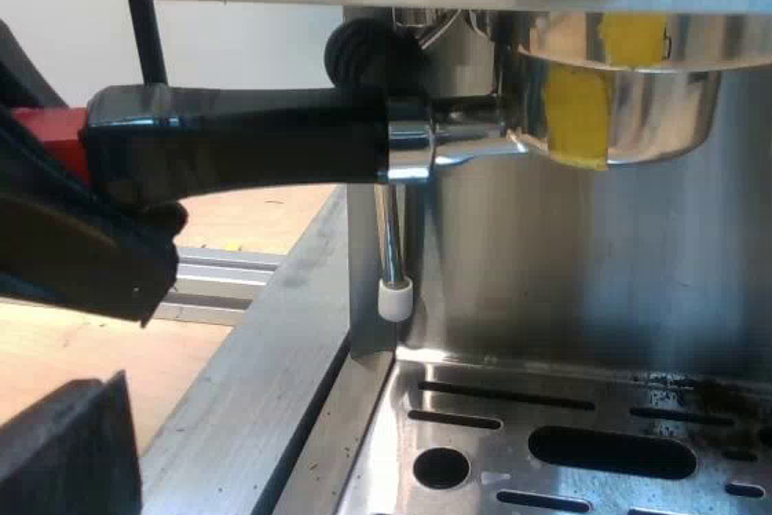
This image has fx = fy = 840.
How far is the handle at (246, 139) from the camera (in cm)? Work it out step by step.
Real size ≈ 7.3 cm
Opposite edges: (86, 150), (387, 130)
Size in pixels = √((387 − 86)² + (150 − 130)²) = 302 px
Distance = focal length × real size ÷ size in pixels = 840 × 7.3 ÷ 302 = 20.3 cm
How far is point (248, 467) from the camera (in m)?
0.294
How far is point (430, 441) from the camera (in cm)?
29.6
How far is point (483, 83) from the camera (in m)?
0.282
